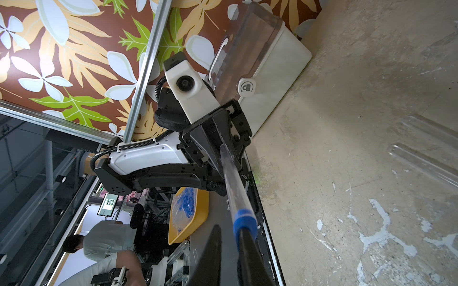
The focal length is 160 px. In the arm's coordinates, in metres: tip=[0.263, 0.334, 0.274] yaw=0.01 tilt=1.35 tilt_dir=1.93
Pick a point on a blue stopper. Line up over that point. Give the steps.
Blue stopper: at (244, 218)
Where the gripper would land: (402, 264)
Gap right in the image ≈ 0.010 m (measured parallel to the ground, though from here the point appears left of the landing spot)
Gap up in the image ≈ 0.006 m
Image right, in the arm's axes = (cos(yaw), sin(yaw)) = (cos(0.01), sin(0.01)) = (1.000, 0.010)
Image up, in the arm's axes = (-sin(yaw), cos(yaw)) = (-0.010, 1.000)
Move = gap right × image right + gap up × image up = 0.010 × (1.000, 0.010) + 0.006 × (-0.010, 1.000) = (0.010, 0.006) m
Goal = tip + move = (0.263, 0.334) + (0.010, 0.006) = (0.273, 0.340) m
Length of the move = √(0.010² + 0.006²) = 0.012 m
Already lined up (within 0.02 m)? 0.012 < 0.02, so yes
